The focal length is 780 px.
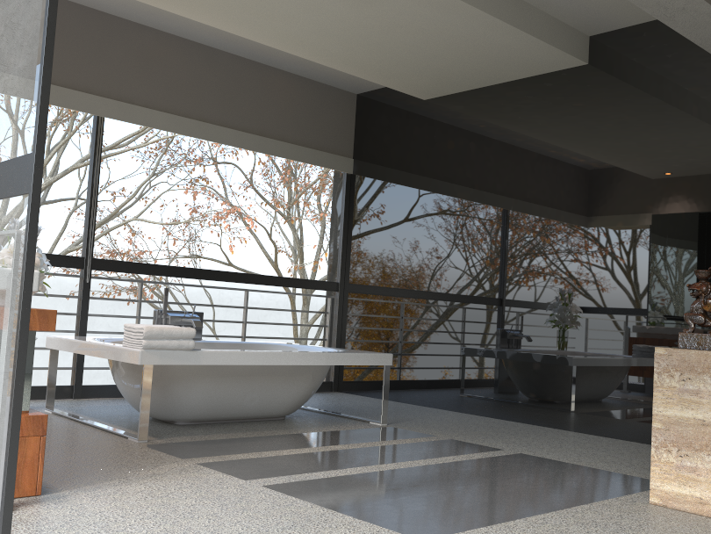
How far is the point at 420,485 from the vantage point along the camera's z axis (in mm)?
3569

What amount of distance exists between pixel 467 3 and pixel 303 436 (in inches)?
115

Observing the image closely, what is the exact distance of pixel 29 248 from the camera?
1762mm

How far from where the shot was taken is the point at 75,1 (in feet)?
19.4

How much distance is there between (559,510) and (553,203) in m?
3.27

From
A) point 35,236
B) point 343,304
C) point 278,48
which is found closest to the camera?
point 35,236

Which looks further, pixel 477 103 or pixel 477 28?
pixel 477 103

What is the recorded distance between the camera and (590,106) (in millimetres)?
5879

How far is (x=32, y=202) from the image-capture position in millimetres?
1768

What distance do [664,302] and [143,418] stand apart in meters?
3.49

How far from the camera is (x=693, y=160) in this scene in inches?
207

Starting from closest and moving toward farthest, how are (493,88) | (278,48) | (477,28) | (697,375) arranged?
(697,375), (477,28), (278,48), (493,88)

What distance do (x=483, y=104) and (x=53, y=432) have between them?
4.28m

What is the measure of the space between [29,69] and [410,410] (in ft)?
13.5

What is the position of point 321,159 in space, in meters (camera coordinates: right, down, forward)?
(-0.33, -1.04, 7.56)

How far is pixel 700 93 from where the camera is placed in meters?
5.26

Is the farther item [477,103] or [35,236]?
[477,103]

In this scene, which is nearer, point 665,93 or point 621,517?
point 621,517

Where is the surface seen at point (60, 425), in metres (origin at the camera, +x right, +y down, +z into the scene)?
(-1.76, 0.94, 4.67)

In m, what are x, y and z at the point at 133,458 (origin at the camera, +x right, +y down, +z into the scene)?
(-1.08, 0.93, 3.82)

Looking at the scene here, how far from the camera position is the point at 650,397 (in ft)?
17.5

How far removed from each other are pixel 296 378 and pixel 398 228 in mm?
2438

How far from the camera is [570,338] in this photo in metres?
5.83
